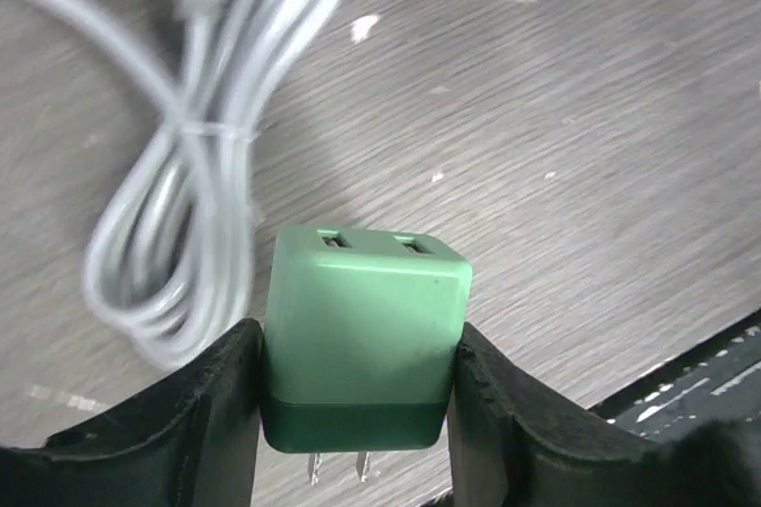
For the green plug at (369, 289), the width is 4.0 cm.
The green plug at (369, 289) sits 11.2 cm from the camera.
